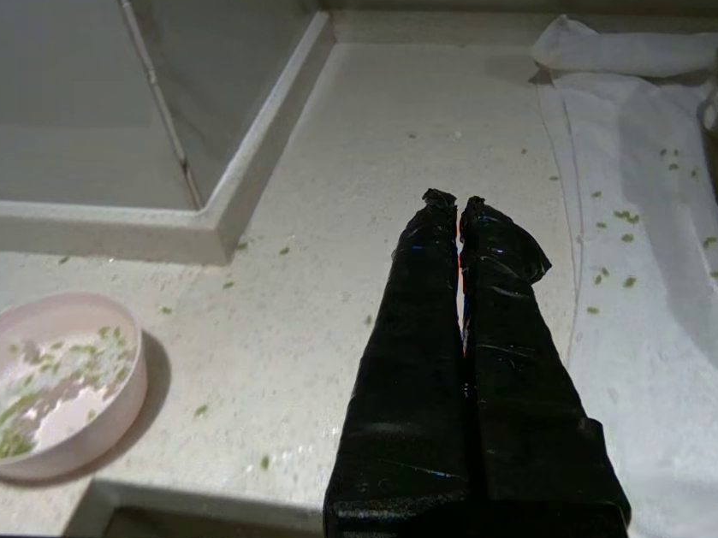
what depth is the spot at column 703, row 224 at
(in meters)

0.431

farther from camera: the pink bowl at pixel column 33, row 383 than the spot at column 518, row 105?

no

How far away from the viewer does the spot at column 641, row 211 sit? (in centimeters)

44.9

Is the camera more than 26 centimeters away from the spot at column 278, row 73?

yes

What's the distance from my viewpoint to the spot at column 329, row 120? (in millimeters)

591

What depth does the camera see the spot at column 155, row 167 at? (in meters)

0.409

